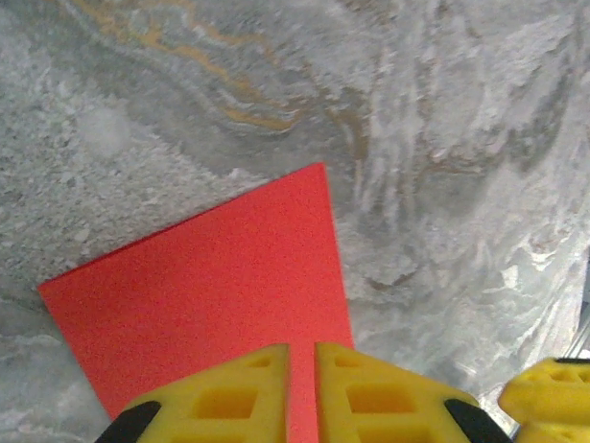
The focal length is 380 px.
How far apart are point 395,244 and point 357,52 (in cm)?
9.1

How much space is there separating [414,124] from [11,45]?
153mm

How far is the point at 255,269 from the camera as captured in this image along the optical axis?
5.27 inches

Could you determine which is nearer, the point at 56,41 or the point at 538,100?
the point at 56,41

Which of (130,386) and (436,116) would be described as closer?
(130,386)

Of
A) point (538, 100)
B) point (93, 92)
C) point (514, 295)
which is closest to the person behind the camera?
point (93, 92)

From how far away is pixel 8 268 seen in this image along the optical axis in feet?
0.287

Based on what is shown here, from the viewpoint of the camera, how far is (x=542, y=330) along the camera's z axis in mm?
389

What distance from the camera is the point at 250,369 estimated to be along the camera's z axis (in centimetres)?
7.5

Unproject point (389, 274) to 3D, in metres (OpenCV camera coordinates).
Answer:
(0.047, 0.027, 0.188)

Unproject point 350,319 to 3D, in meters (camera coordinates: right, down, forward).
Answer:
(0.026, 0.046, 0.175)

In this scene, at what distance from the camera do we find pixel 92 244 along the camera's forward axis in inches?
3.87

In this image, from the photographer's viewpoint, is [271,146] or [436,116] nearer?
[271,146]

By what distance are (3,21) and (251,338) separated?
0.113 meters

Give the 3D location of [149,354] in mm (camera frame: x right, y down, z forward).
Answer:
(-45, 41, 114)

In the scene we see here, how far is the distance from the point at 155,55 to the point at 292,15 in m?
0.050

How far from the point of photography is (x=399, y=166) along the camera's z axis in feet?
0.578

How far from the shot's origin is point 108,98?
94mm

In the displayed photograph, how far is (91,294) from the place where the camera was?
100 millimetres

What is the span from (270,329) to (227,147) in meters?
0.070

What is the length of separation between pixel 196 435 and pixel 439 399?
4.0 centimetres

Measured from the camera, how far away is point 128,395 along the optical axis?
11.2 centimetres

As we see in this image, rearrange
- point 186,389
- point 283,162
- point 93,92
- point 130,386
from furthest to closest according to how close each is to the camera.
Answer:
1. point 283,162
2. point 130,386
3. point 93,92
4. point 186,389
